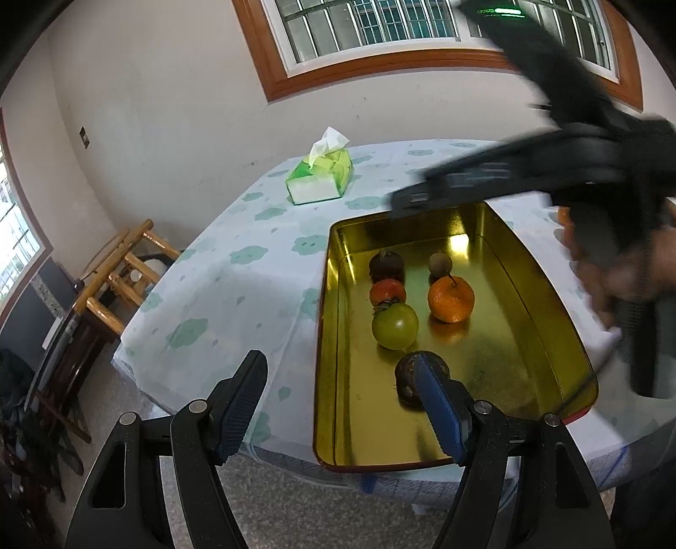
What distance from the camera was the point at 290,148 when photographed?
3.061 ft

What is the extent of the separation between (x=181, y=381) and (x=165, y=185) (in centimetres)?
155.6

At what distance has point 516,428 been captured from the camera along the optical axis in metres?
0.061

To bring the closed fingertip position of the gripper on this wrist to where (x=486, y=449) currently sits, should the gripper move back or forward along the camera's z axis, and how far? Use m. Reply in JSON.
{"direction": "back", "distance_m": 0.079}

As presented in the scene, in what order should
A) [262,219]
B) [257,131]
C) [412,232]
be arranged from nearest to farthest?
1. [412,232]
2. [262,219]
3. [257,131]

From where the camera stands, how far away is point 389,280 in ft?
0.737

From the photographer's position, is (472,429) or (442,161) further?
(442,161)

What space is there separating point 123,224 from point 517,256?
269.8 cm

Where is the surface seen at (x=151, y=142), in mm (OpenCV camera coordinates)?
(-1095, -834, 1044)

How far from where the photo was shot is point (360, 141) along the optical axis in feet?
2.746

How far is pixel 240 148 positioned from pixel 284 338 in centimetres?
107.0

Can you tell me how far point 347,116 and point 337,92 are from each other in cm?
10.1

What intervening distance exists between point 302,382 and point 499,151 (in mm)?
204

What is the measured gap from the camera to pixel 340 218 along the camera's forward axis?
0.379 meters

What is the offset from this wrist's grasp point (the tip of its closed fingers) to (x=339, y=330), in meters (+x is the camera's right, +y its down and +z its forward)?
(0.000, 0.004, 0.095)

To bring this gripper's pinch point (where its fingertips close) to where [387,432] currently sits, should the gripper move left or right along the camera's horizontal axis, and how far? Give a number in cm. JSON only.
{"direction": "right", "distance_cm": 3.3}

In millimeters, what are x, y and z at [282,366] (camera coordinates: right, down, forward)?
(-50, 71, 219)

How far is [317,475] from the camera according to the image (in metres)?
0.156

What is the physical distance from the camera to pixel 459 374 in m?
0.173

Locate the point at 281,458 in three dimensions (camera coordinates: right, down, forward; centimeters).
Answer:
(-4.4, 13.1, 16.3)

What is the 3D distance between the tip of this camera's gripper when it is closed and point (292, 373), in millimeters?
99

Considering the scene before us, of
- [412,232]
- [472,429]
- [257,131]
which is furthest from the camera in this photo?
[257,131]

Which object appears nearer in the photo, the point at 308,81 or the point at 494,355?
the point at 494,355

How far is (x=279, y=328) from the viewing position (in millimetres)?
253

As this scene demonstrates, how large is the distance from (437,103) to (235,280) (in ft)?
2.678

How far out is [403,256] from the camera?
0.921 feet

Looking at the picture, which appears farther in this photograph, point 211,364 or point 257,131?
point 257,131
